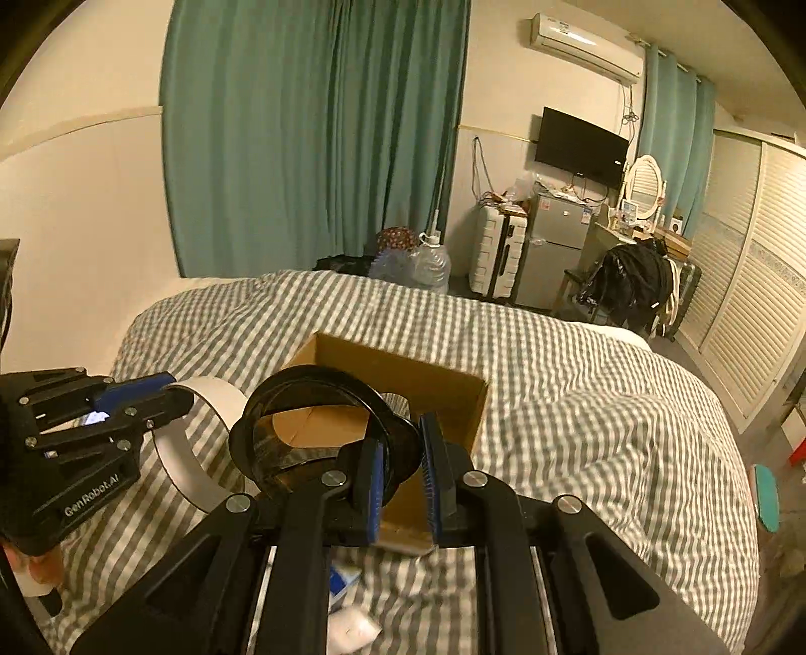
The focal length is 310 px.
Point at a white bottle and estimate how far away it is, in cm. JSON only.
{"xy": [429, 264], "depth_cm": 172.9}
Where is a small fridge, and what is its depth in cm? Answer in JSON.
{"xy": [558, 223], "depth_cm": 172.9}
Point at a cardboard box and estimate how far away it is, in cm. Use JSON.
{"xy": [457, 396], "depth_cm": 36.6}
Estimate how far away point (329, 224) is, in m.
2.264
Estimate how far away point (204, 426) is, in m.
0.309
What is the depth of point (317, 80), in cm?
146.1
